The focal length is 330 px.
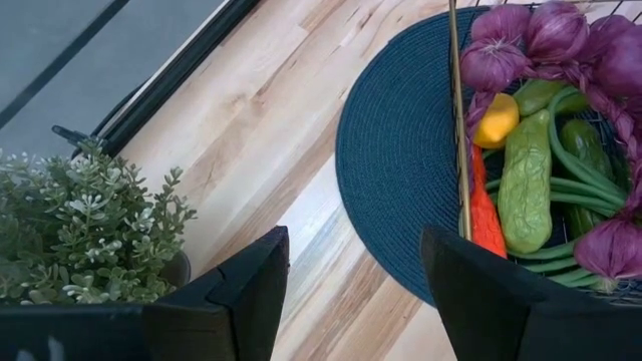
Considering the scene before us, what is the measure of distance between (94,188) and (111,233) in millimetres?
32

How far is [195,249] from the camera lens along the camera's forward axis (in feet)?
1.24

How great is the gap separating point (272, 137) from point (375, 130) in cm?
12.6

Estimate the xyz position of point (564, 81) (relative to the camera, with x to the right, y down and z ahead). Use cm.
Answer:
(22.8, -9.7, 30.5)

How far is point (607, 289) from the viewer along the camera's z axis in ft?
0.96

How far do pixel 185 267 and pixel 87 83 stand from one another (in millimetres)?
1612

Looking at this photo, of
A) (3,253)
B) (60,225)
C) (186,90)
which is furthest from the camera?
(186,90)

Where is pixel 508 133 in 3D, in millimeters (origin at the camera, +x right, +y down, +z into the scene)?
(180, -49, 315)

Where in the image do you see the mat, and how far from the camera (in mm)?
(395,171), 371 mm

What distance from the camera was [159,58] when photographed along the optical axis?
1.50 m

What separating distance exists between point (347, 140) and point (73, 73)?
1.76m

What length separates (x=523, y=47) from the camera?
288mm

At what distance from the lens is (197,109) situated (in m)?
0.42

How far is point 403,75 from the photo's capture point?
0.40m

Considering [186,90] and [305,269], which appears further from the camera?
[186,90]

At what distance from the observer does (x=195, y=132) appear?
41.6 cm

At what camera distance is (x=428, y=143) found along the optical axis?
0.38 meters

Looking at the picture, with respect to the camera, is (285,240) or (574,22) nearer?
(285,240)
